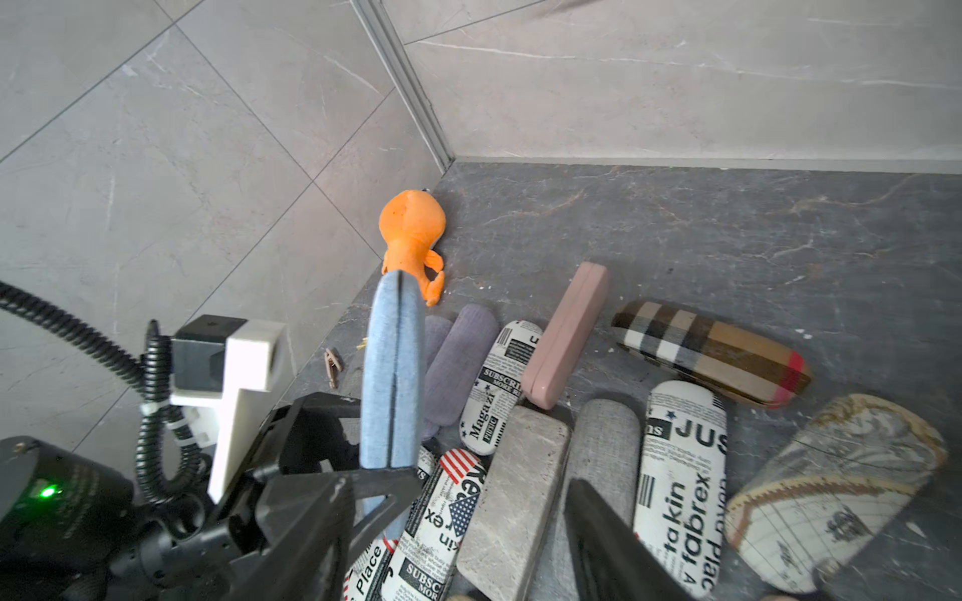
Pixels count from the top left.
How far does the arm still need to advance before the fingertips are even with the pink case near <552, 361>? Roughly 22.3 cm ahead of the tips.
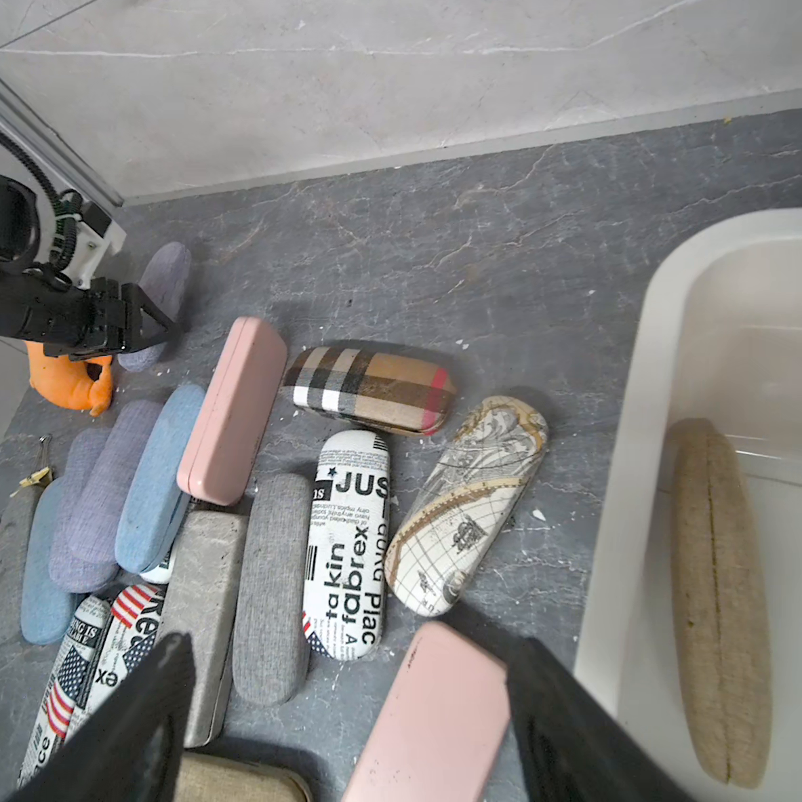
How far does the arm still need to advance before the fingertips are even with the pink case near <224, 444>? Roughly 27.4 cm ahead of the tips.
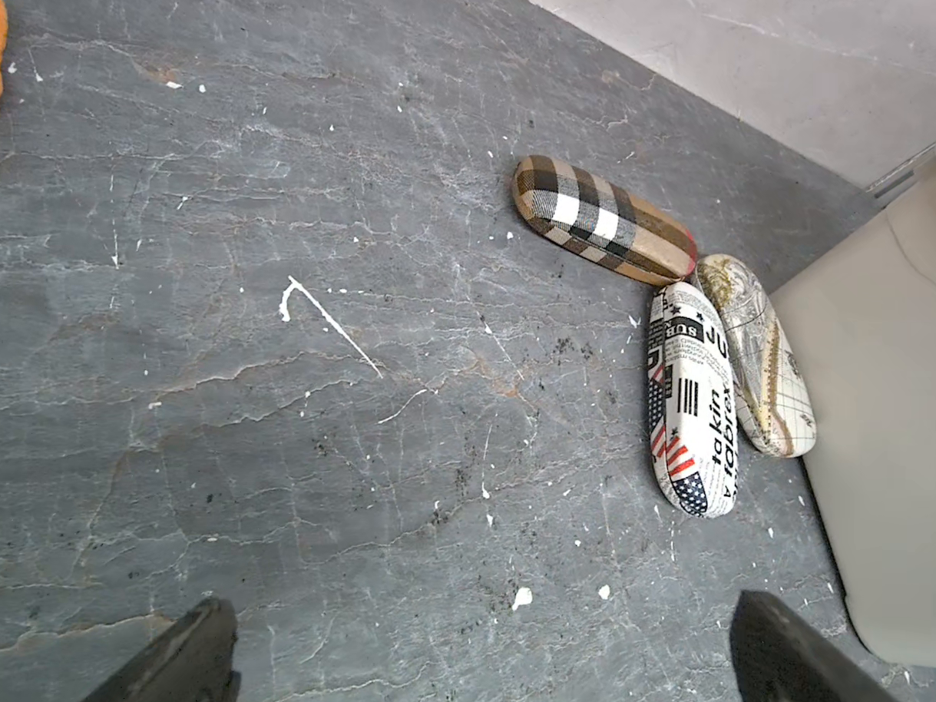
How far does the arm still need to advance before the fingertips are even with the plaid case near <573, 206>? Roughly 28.8 cm ahead of the tips.
